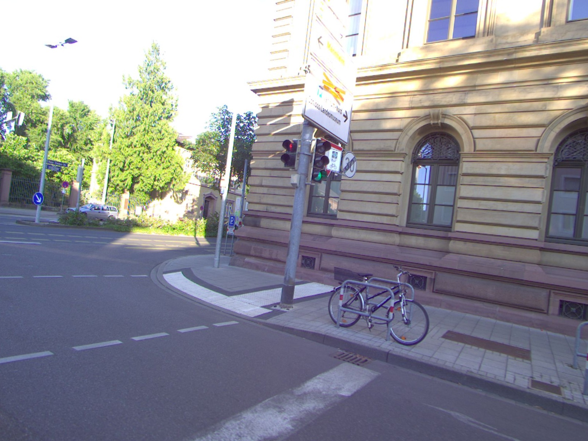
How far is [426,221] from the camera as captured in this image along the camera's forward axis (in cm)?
946

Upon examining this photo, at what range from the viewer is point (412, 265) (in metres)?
8.79

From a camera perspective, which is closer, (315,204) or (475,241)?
(475,241)

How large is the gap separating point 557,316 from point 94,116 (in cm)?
7376

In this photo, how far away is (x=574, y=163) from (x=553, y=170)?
45cm

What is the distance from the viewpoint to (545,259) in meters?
7.67

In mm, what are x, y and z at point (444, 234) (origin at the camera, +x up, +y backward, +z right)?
(-330, -8793, 3700)

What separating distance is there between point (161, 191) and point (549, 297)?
41192 mm

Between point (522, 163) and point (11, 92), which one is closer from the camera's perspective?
point (522, 163)

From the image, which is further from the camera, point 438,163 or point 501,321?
point 438,163

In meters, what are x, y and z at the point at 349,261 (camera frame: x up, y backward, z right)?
(-1.06, -9.64, 1.50)

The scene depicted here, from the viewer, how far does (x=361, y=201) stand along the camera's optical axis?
981 centimetres

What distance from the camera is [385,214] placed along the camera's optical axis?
9.35m

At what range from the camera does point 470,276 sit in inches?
318

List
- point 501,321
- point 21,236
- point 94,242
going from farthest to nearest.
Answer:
point 94,242
point 21,236
point 501,321

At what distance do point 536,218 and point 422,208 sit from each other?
8.66 ft

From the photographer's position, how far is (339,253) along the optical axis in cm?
981

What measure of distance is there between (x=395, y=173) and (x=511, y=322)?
4.23 m

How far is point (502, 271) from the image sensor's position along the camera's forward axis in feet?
25.1

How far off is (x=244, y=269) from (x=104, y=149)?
3355 centimetres

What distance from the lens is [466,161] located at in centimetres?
844

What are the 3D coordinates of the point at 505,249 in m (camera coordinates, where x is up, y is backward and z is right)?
(-0.61, -7.78, 4.64)

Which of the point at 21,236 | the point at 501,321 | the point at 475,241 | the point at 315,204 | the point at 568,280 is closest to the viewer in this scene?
the point at 568,280
